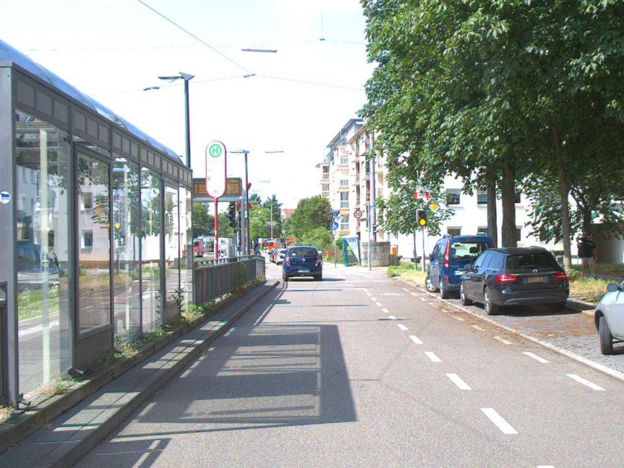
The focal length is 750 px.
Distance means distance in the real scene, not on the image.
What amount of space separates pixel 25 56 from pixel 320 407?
164 inches

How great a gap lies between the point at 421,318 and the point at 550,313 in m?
2.91

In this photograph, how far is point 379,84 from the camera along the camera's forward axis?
29.2 m

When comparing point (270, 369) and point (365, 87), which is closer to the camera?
point (270, 369)

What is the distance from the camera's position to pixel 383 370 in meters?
9.47

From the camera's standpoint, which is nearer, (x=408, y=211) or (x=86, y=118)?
(x=86, y=118)

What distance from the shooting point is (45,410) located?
5941mm

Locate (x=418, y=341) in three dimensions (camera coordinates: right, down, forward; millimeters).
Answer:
(1752, 1686, 12300)

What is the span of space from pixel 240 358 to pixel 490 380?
360cm

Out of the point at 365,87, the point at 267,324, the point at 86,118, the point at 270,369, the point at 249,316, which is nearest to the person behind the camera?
the point at 86,118

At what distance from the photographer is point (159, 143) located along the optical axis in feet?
41.6

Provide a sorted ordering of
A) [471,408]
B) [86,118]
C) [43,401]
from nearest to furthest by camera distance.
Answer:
[43,401] → [471,408] → [86,118]

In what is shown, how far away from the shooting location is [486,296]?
17.4 m

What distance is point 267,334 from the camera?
1341 centimetres

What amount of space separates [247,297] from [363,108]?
43.2ft

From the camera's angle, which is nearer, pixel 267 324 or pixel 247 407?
pixel 247 407

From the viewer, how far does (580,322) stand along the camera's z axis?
14540 mm

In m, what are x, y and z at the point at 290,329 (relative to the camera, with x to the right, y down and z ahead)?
(-0.41, 1.71, 14.23)

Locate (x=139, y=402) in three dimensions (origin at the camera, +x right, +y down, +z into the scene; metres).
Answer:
(-1.63, 1.52, 7.20)

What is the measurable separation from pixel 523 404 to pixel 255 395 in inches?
108

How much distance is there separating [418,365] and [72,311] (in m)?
4.59

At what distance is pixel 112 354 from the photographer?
8.32m

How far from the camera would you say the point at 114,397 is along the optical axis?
711cm
